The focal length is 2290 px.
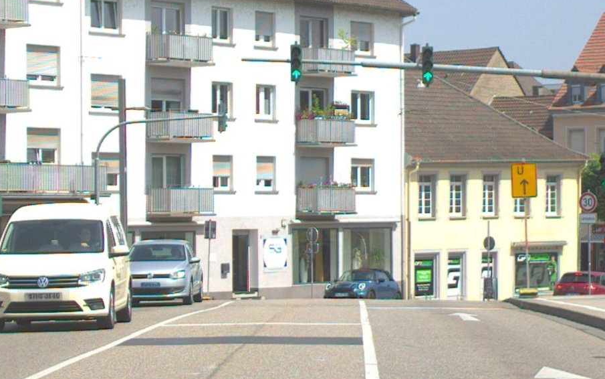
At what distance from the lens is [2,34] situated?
7604cm

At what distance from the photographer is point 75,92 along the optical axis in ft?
259

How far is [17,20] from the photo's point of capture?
75.2 metres

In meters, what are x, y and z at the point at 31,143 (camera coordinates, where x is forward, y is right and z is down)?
(77.02, -9.14, -1.53)

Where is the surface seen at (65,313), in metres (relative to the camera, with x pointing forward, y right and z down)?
(31.45, -3.26, 1.69)

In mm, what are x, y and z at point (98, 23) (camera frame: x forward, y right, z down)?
(79801, -7105, -5726)

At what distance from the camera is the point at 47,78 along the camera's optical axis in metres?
76.1

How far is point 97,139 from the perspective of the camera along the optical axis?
79750mm

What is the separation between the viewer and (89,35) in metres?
79.4

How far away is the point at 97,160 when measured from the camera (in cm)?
7980

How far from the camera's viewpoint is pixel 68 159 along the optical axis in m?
78.8

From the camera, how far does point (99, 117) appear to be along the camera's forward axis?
79.8 meters

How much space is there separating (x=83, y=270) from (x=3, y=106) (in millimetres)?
44925
